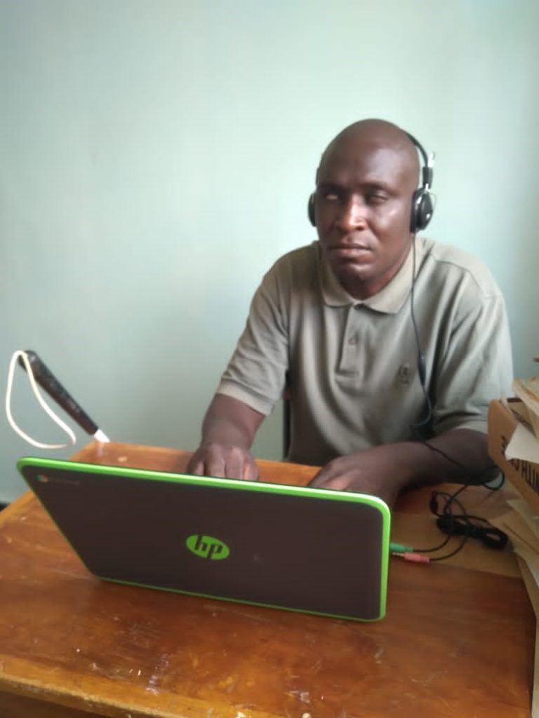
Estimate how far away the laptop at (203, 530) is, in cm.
52.1
